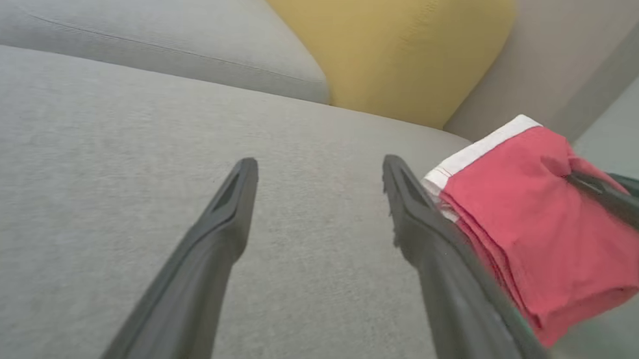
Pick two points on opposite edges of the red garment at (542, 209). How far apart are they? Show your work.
True span ≈ 16.3 cm
Edges: (491, 135), (610, 309)
Span in pixels = √((610 − 491)² + (309 − 135)²) = 211 px
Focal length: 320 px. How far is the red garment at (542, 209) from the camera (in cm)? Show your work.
Depth = focal length × true span ÷ span in pixels = 320 × 16.3 ÷ 211 = 24.7 cm
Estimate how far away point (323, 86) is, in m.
0.668
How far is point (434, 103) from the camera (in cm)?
73.5
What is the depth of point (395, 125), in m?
0.515
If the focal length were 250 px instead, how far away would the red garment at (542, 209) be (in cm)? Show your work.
Depth = focal length × true span ÷ span in pixels = 250 × 16.3 ÷ 211 = 19.3 cm
